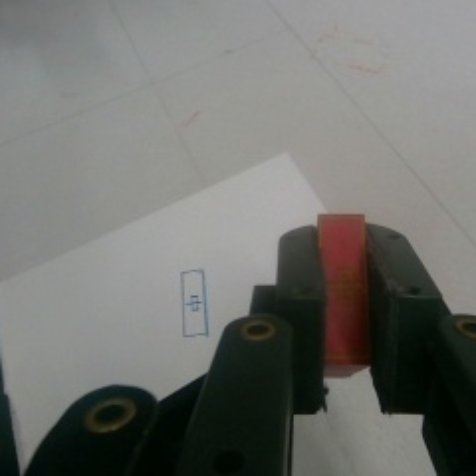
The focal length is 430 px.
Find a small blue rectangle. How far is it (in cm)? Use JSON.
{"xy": [193, 302], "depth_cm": 18.4}
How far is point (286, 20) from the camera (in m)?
0.274
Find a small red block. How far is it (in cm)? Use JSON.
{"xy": [344, 288], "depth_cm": 9.4}
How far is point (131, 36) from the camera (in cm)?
27.6
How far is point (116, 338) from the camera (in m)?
0.178
